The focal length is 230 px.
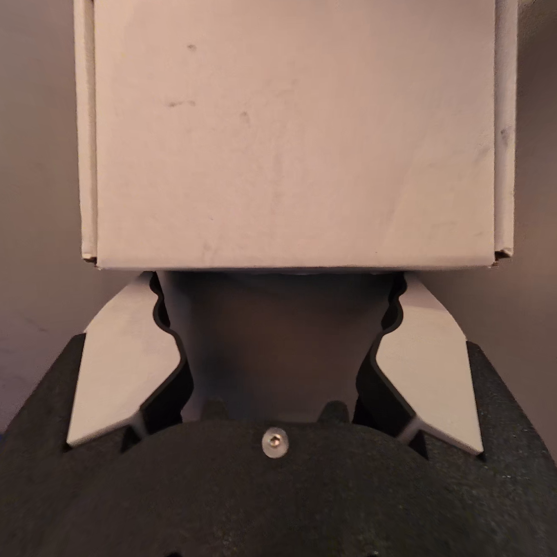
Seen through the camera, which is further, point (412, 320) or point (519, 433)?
point (412, 320)

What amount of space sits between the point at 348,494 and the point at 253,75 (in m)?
0.122

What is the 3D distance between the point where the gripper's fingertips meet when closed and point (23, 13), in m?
0.224

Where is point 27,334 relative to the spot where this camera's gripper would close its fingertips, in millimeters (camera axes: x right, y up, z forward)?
(-159, -44, 5)

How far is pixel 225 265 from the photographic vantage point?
0.087 m

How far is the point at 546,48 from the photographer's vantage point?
129 mm

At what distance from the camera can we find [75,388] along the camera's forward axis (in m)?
0.062

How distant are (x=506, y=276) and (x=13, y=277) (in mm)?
299

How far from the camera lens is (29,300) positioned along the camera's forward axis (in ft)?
0.489

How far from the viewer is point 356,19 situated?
0.082 m

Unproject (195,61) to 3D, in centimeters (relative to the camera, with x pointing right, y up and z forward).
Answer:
(-3.0, 7.9, 8.6)

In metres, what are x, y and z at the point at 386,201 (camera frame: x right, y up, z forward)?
(0.038, 0.027, 0.083)

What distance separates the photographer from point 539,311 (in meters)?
0.131

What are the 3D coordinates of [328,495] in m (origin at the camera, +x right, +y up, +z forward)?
(0.009, -0.039, 0.042)

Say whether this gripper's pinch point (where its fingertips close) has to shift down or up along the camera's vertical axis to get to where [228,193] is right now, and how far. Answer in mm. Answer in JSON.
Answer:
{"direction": "up", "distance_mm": 23}

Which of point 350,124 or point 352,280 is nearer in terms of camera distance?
point 350,124

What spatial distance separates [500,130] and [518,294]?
0.099 meters

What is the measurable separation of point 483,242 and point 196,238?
101 mm

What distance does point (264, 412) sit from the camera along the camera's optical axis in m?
0.141

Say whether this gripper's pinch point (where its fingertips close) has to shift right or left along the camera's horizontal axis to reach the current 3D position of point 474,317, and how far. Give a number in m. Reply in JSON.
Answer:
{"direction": "right", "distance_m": 0.113}

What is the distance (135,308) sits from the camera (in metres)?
0.090

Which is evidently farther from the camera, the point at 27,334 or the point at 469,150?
the point at 27,334

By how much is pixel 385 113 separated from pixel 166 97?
80mm

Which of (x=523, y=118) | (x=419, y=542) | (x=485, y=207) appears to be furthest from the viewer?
(x=523, y=118)

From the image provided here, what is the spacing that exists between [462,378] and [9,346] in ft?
0.790

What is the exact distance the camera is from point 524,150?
130 mm

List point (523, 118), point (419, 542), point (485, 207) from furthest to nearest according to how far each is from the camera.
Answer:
point (523, 118)
point (485, 207)
point (419, 542)
